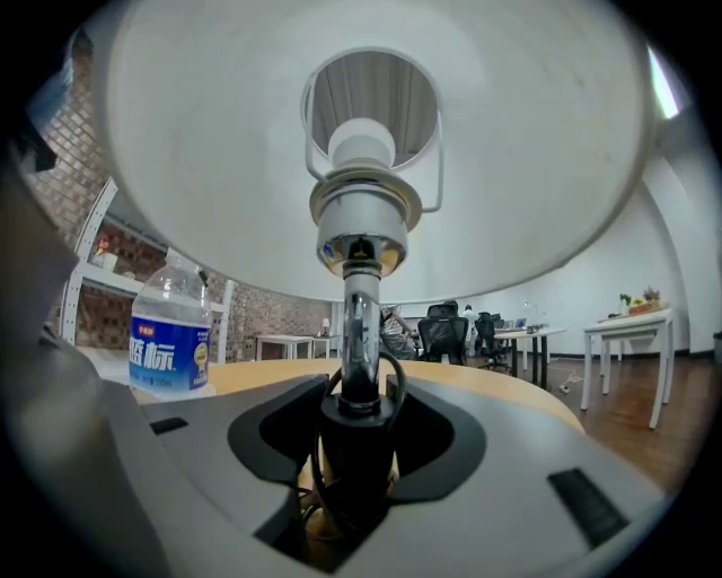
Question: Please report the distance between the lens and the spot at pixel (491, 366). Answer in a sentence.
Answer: The distance from the camera to the spot at pixel (491, 366) is 2.46 metres.

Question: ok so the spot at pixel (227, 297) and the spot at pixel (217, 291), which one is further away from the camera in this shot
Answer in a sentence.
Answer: Out of the spot at pixel (227, 297) and the spot at pixel (217, 291), the one further from the camera is the spot at pixel (217, 291).

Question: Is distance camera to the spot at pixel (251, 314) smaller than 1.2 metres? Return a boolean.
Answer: False

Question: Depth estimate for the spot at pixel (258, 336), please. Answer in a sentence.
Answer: The camera is separated from the spot at pixel (258, 336) by 2.01 metres.

